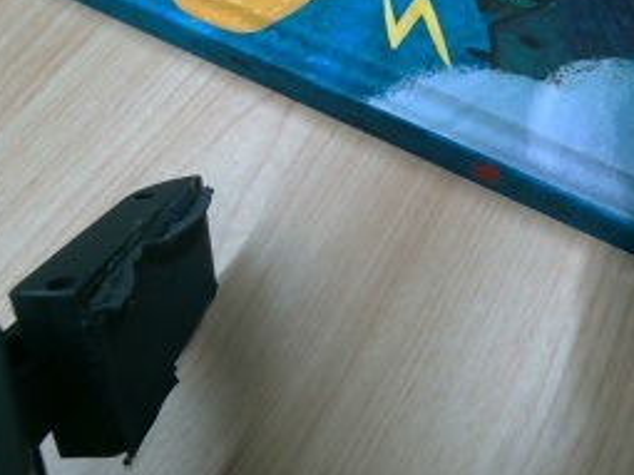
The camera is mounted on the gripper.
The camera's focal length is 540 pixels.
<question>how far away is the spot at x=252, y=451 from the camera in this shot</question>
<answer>About 9.4 centimeters.</answer>
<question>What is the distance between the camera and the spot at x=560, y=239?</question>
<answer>Around 10.2 centimeters.</answer>
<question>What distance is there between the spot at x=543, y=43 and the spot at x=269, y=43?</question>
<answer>About 5.9 centimeters, straight-line.</answer>
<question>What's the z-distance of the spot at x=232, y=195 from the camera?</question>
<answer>The camera is 11.3 centimeters from the spot at x=232, y=195.</answer>
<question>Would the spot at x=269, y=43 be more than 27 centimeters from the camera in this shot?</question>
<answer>No</answer>
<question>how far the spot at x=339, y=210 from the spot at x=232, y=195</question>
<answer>~2.2 centimeters</answer>
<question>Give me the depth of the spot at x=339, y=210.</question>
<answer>The camera is 10.9 centimeters from the spot at x=339, y=210.</answer>
